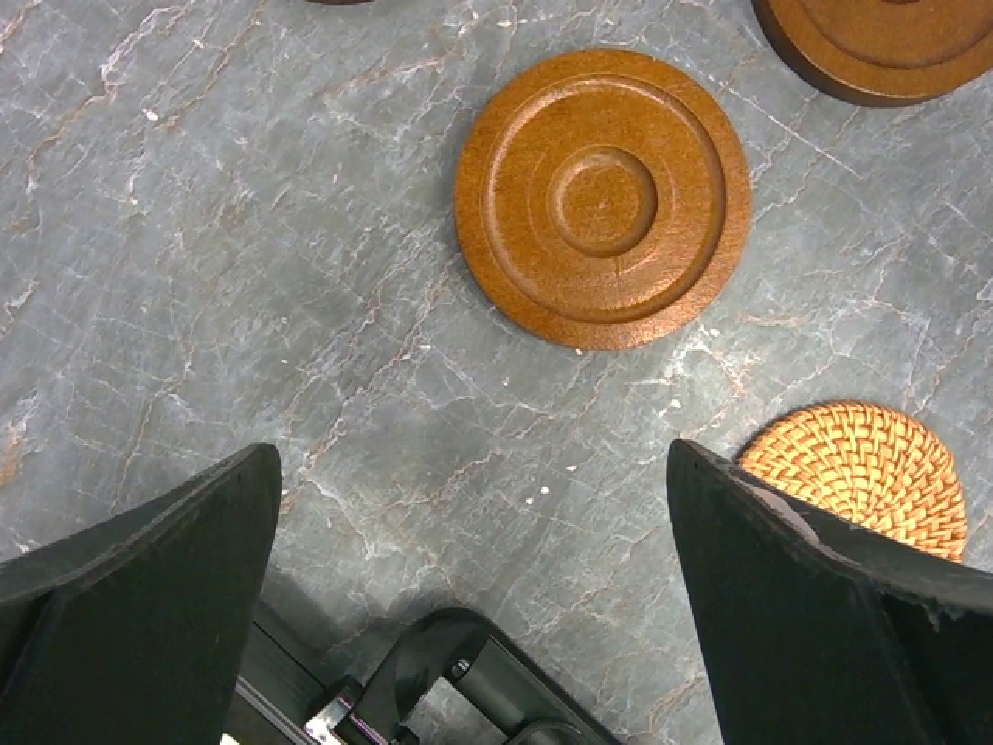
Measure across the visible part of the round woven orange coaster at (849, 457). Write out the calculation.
True span: about 8.2 cm
Opposite edges: (774, 425), (964, 503)
Span in the image = sqrt((964 - 774)^2 + (503 - 425)^2) = 205 px
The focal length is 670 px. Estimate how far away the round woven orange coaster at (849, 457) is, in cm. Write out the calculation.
Depth = focal length * true span / span in the image = 670 * 8.2 / 205 = 26.8 cm
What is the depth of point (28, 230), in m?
0.255
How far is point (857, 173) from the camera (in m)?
0.258
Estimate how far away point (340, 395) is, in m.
0.260
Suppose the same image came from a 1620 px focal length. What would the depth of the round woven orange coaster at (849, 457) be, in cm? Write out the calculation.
Depth = focal length * true span / span in the image = 1620 * 8.2 / 205 = 64.8 cm
